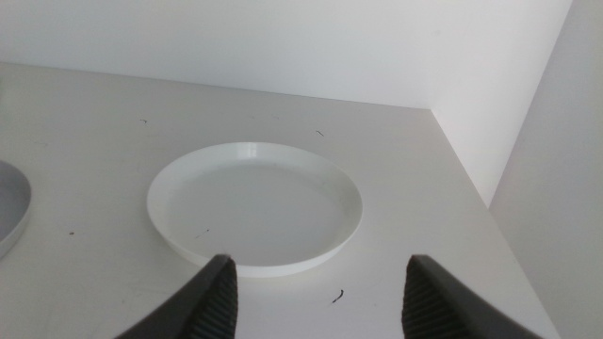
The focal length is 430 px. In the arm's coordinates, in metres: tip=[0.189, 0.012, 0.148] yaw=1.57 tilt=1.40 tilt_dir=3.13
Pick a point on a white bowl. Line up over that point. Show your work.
White bowl: pixel (254, 202)
Going straight down, the gripper lands: below the image
Error right in the image ~ -0.037 m
Error up in the image ~ 0.237 m
Image right, in the arm's axes = (cos(yaw), sin(yaw)) = (cos(1.57), sin(1.57)) = (0.001, 1.000)
Image up, in the arm's axes = (-sin(yaw), cos(yaw)) = (-1.000, 0.001)
Move = error right * image right + error up * image up = -0.037 * (0.001, 1.000) + 0.237 * (-1.000, 0.001) = (-0.237, -0.037) m
Goal = tip + move = (0.189, 0.012) + (-0.237, -0.037) = (-0.048, -0.025) m
Length of the move = sqrt((-0.237)**2 + (-0.037)**2) = 0.240 m
Lined up before the move (within 0.02 m)? 0.240 >= 0.02, so no
